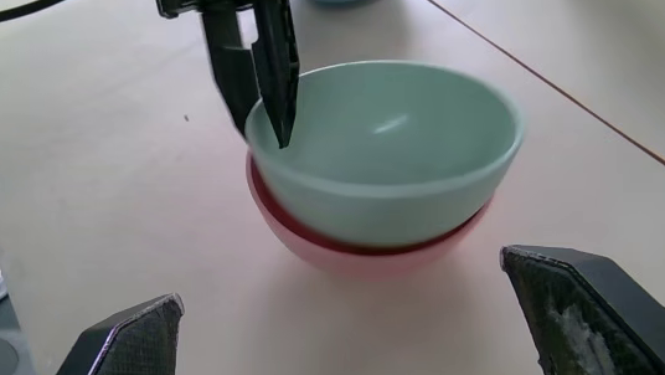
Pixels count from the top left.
Q1. Jaw opening for the green bowl located at (x=402, y=147)? (in millimetres)
A1. 111

Q2. What's the depth to the green bowl located at (x=402, y=147)? (in millimetres)
A2. 274

Q3. Between the pink bowl located at (x=339, y=258) and the green bowl located at (x=402, y=147), what's the distance? (in millimetres)
A3. 88

